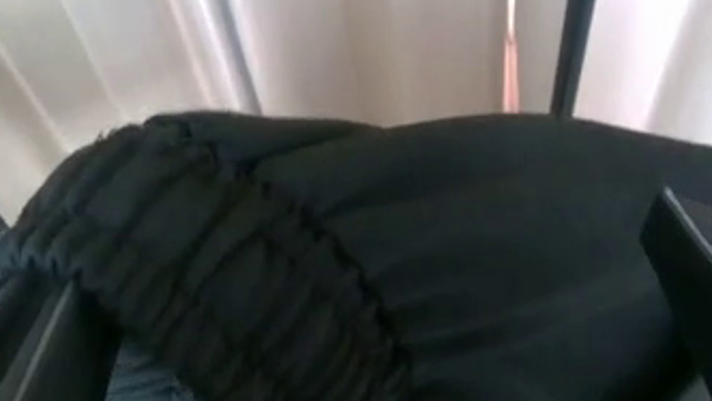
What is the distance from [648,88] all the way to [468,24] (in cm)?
23.7

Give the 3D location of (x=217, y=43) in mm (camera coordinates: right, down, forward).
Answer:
(-173, -196, 879)

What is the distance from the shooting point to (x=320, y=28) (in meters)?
0.89

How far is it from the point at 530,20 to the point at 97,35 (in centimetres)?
55.8

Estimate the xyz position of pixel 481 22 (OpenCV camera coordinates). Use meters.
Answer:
(0.152, -0.214, 0.851)

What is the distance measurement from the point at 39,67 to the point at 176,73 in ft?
0.69

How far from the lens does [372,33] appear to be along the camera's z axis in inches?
33.73

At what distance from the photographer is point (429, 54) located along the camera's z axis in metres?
0.86

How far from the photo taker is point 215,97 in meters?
0.97

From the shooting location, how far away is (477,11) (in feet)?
2.74

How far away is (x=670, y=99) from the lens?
0.85m

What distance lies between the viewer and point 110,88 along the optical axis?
101.2cm

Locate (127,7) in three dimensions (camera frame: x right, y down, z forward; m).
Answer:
(-0.288, -0.243, 0.882)

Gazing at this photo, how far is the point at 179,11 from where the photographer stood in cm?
86.8

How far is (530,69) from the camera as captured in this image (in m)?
0.87

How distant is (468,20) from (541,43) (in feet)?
0.30
